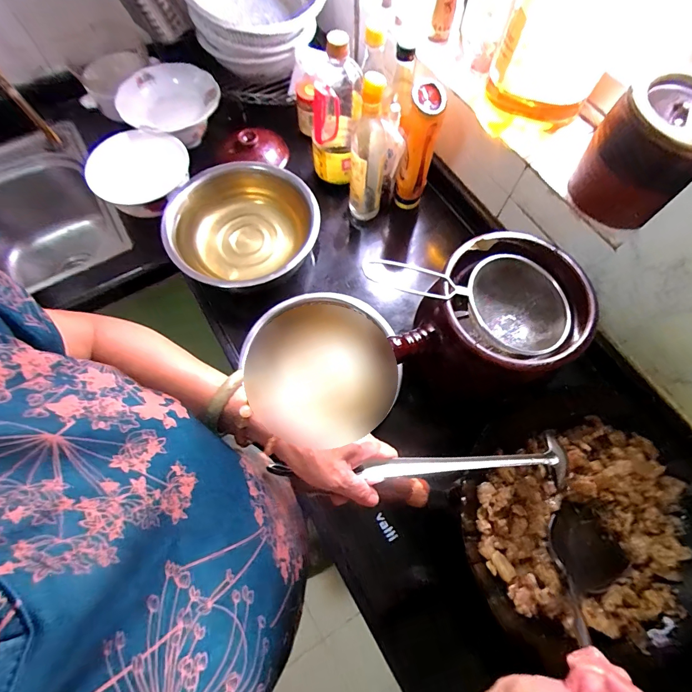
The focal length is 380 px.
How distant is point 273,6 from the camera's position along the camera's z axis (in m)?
0.835

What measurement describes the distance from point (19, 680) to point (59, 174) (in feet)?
3.542

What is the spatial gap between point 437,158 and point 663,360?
1.738 feet

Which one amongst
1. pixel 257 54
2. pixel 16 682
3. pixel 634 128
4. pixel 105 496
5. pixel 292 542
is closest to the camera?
pixel 16 682

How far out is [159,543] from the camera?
0.697 feet

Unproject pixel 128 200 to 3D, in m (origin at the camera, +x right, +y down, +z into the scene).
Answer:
(-0.397, -0.266, 0.695)

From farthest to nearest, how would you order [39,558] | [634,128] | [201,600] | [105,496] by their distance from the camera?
[634,128], [201,600], [105,496], [39,558]

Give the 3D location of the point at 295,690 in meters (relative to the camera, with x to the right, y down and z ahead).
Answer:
(-0.157, 1.079, 1.194)

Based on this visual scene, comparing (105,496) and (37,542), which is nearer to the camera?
(37,542)

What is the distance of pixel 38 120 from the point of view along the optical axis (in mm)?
927

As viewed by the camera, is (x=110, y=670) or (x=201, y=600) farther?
(x=201, y=600)

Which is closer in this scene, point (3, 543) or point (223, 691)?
point (3, 543)

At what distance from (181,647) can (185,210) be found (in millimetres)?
672

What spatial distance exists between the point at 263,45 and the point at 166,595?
2.963 feet

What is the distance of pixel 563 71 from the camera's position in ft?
1.793

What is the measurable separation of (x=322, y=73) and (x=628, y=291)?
0.777 metres

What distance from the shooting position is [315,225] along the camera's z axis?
0.644 meters

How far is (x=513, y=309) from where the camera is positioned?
21.18 inches

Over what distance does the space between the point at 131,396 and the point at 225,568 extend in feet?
0.413

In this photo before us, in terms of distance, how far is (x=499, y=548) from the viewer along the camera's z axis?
479 millimetres

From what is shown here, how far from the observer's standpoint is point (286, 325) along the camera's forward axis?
1.949ft

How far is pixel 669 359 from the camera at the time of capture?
558 mm

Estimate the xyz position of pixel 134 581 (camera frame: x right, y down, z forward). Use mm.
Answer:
(-106, 119, 192)
